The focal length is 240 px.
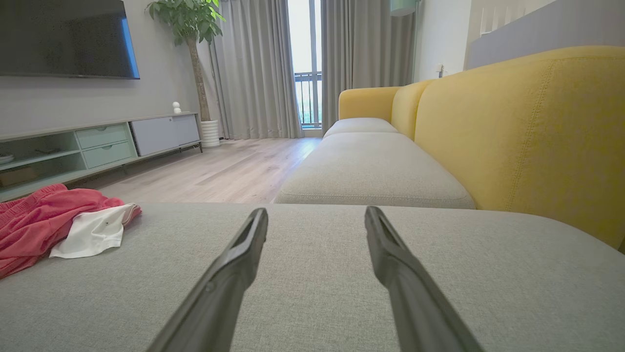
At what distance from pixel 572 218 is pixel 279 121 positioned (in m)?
3.731

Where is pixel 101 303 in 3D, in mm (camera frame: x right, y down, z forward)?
(-243, 124, 266)

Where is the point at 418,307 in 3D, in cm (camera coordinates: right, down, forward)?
(2.8, 3.0, 6.4)

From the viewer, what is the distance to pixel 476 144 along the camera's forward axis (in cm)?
68.3

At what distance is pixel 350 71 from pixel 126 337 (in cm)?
379.4

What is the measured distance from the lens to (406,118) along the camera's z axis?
173.6 cm

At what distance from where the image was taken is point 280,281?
281mm

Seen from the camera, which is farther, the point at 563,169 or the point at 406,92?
the point at 406,92

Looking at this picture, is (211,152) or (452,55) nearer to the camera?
(452,55)

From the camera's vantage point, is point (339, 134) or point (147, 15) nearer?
point (339, 134)

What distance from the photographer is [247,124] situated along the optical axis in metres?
3.970

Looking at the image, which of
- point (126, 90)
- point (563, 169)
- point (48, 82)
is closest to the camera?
point (563, 169)

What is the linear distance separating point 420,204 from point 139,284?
0.606 m

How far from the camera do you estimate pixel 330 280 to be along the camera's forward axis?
0.915 ft

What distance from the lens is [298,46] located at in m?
3.560

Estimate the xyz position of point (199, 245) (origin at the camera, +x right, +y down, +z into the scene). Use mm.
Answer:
(-169, 75, 359)

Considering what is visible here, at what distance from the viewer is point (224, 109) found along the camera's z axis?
3939 mm

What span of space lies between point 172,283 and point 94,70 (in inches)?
106.38

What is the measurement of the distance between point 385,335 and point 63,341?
319 mm

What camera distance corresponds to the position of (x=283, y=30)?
11.106 feet

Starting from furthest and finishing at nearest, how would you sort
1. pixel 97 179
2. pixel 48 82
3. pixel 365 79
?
pixel 365 79, pixel 97 179, pixel 48 82

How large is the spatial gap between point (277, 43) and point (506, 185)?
376.2 cm

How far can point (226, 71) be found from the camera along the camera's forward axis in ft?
12.231
